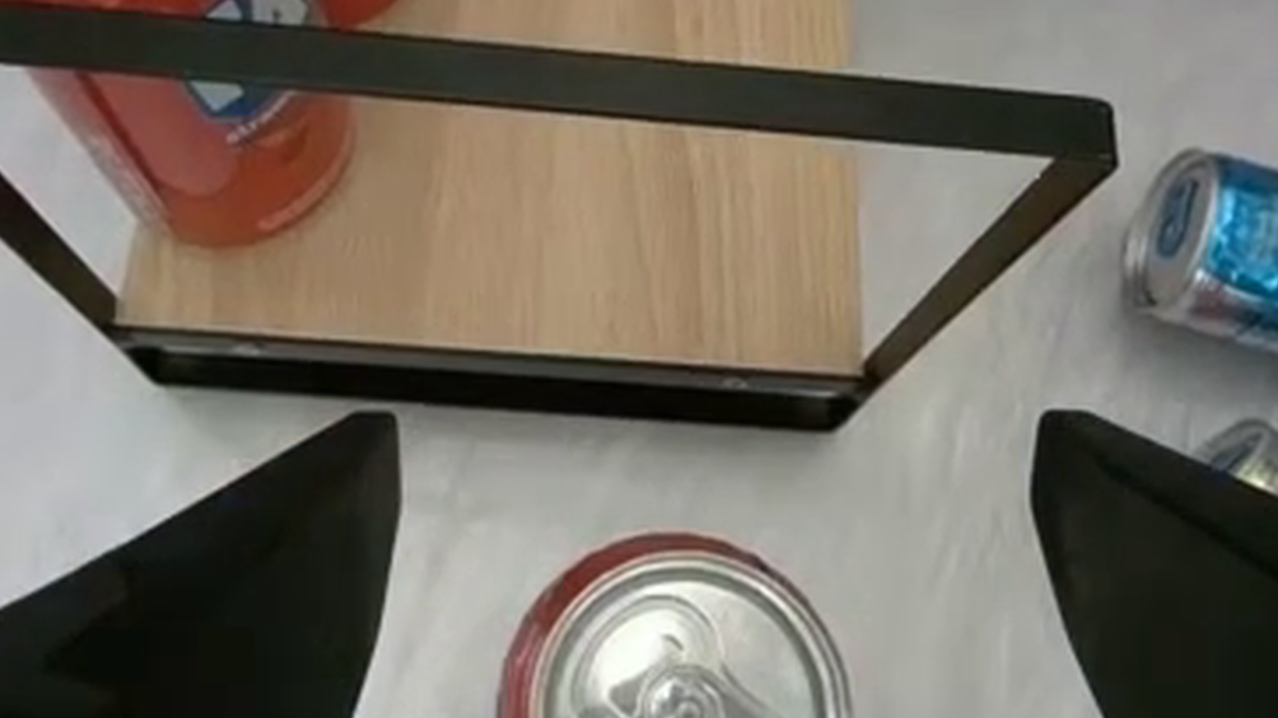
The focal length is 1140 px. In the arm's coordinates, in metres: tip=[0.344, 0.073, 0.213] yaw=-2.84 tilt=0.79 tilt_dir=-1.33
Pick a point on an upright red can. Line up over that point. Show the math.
Upright red can: pixel (677, 712)
Spot straight below the gripper: (624, 611)
Error right in the picture ≈ 0.010 m
Error up in the picture ≈ -0.017 m
Picture right, in the arm's axes = (cos(yaw), sin(yaw)) = (cos(-2.84), sin(-2.84)) = (-0.955, -0.297)
Picture up, in the arm's axes = (-sin(yaw), cos(yaw)) = (0.297, -0.955)
Move = error right * picture right + error up * picture up = 0.010 * (-0.955, -0.297) + (-0.017) * (0.297, -0.955) = (-0.015, 0.013) m
Goal = tip + move = (0.344, 0.073) + (-0.015, 0.013) = (0.329, 0.086) m
Length of the move = sqrt((-0.015)^2 + 0.013^2) = 0.01985 m
Lined up to begin with (within 0.02 m)? 0.01985 < 0.02, so yes
